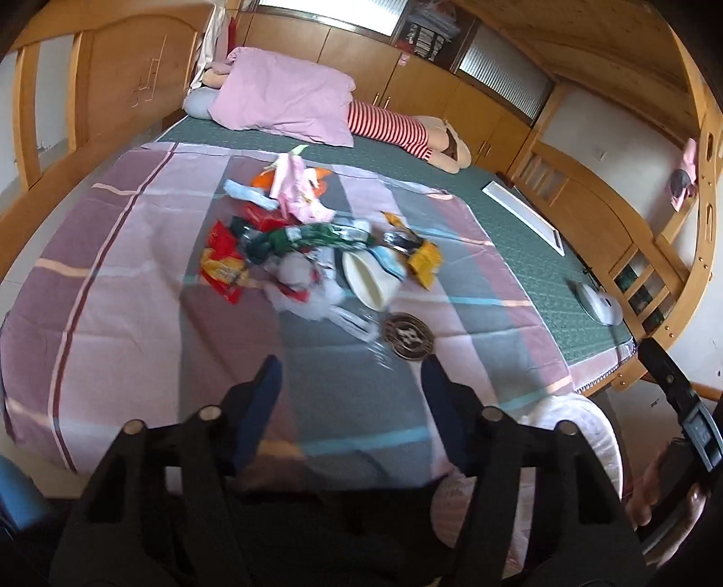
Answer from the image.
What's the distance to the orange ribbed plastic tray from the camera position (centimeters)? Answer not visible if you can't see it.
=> not visible
Find the distance between the red snack wrapper at pixel column 222, row 266 and the camera. [centimeters]
Answer not visible if you can't see it.
=> About 29.9 cm
Find a round dark logo and give the pixel. Answer not visible if you can't see it.
=> column 407, row 337
Give a pixel on a striped sheet, and its distance along the optical axis in centimeters. Answer not visible if you can't see it.
=> column 113, row 288, 25.0 cm
Does this frame include the green wrapper? Answer yes or no.
=> Yes
What's the spatial distance between the spot at column 297, row 428 and the spot at column 379, row 302 (centimeters)?
=> About 20.0 cm
Along the viewing direction, how far away is the spot at column 440, row 81 (centimeters)?
=> About 114.3 cm
